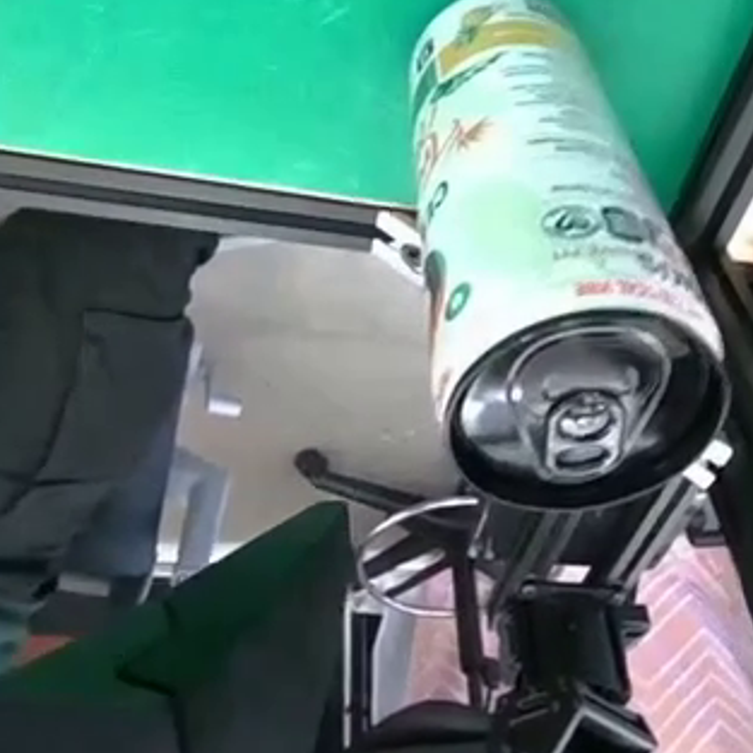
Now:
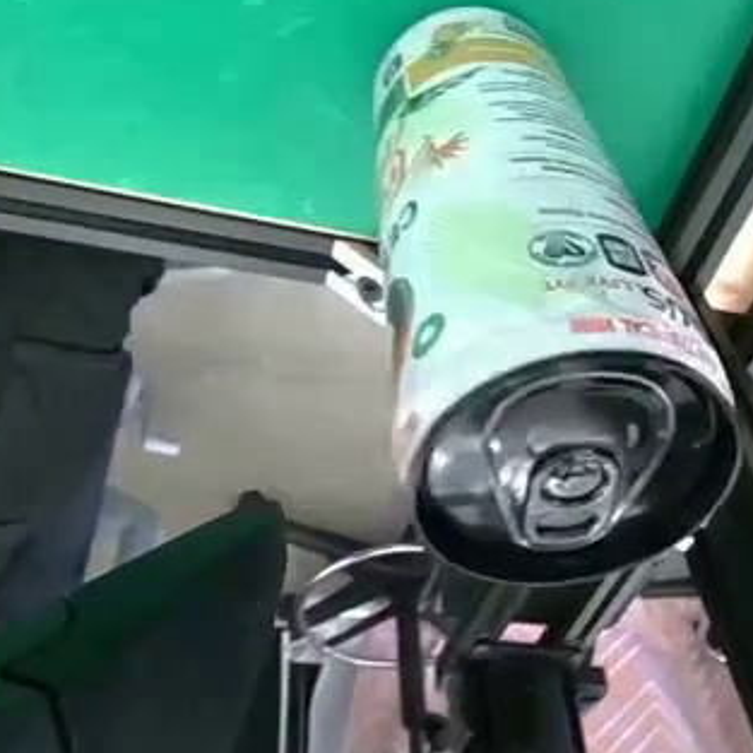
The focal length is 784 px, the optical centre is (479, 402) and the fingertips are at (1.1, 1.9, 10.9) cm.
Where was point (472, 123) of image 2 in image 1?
[495, 108]
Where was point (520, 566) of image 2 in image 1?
[547, 496]
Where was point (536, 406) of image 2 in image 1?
[549, 358]
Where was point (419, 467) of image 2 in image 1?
[452, 412]
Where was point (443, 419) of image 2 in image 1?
[471, 372]
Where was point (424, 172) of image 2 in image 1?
[453, 154]
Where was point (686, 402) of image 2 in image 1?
[680, 351]
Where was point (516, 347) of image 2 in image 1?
[529, 309]
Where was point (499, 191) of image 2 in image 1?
[517, 170]
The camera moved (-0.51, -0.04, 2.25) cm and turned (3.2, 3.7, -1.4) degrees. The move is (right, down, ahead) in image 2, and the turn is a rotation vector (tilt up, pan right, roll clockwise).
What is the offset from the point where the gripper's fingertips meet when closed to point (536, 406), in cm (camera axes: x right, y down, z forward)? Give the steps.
Match in image 1: (549, 358)
Lens distortion: small
Corrected for the turn = (549, 358) rotated by (-3.2, -3.7, 1.4) degrees = (499, 403)
Disparity in x = 499 - 536 = -37 px
Pixels from centre = 499 - 479 = 20 px
Depth = (focal length * move right - pixels from centre * move ahead) / disparity = (784 * (-0.51) - 20 * 2.25) / (-37) = (-399.84 - 45) / (-37) = -444.84 / (-37) = 12.0 cm
Right of the camera = (x - centre x) * depth / focal length = (536 - 479) * 12.0 / 784 = 0.9 cm
Down from the camera = (y - centre y) * depth / focal length = (406 - 402) * 12.0 / 784 = 0.1 cm
Offset = (right, down, depth) - fingertips = (0.9, 0.1, 12.0) - (1.1, 1.9, 10.9) = (-0.2, -1.8, 1.1) cm
Between the fingers? no
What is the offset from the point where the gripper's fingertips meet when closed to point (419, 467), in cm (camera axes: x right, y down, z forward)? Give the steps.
Match in image 1: (452, 412)
Lens distortion: small
Corrected for the turn = (452, 412) rotated by (-3.2, -3.7, 1.4) degrees = (400, 455)
Disparity in x = 400 - 419 = -19 px
Pixels from centre = 400 - 479 = -79 px
Depth = (focal length * move right - pixels from centre * move ahead) / disparity = (784 * (-0.51) - (-79) * 2.25) / (-19) = (-399.84 - (-177.75)) / (-19) = -222.09 / (-19) = 11.7 cm
Right of the camera = (x - centre x) * depth / focal length = (419 - 479) * 11.7 / 784 = -0.9 cm
Down from the camera = (y - centre y) * depth / focal length = (467 - 402) * 11.7 / 784 = 1.0 cm
Offset = (right, down, depth) - fingertips = (-0.9, 1.0, 11.7) - (1.1, 1.9, 10.9) = (-2.0, -0.9, 0.8) cm
Between the fingers? maybe
